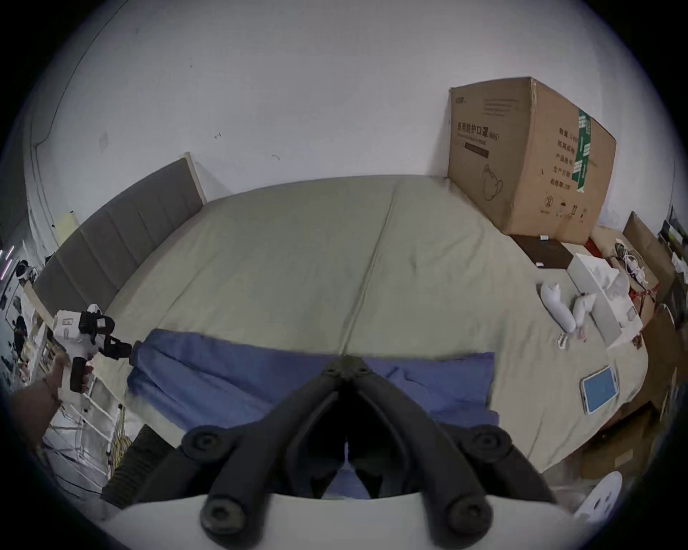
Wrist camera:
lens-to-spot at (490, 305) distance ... 327mm
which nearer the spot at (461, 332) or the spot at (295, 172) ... The spot at (461, 332)
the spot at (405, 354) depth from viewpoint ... 285mm
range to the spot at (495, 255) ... 430mm
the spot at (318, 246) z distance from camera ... 521mm
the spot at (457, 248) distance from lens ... 460mm
